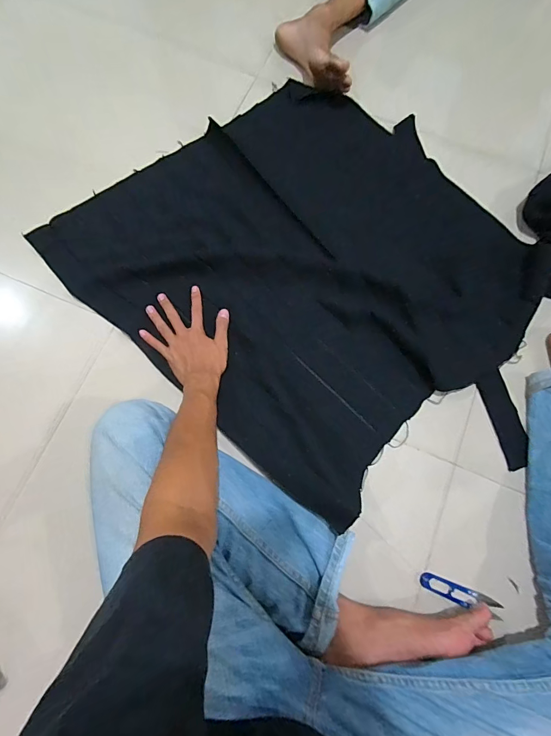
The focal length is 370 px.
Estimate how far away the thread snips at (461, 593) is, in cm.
52.1
